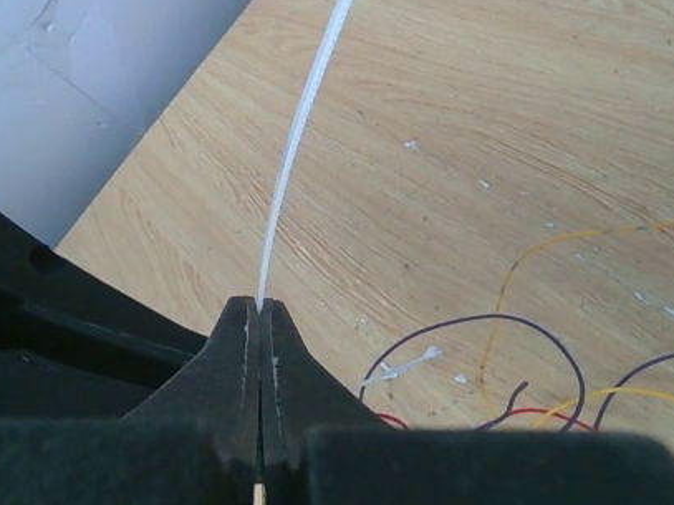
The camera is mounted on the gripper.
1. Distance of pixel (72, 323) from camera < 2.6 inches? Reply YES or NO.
NO
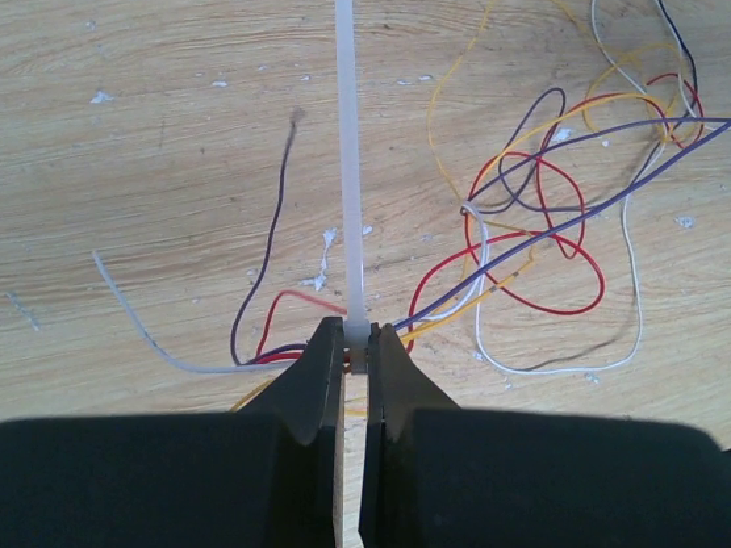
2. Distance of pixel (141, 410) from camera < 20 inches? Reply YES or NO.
YES
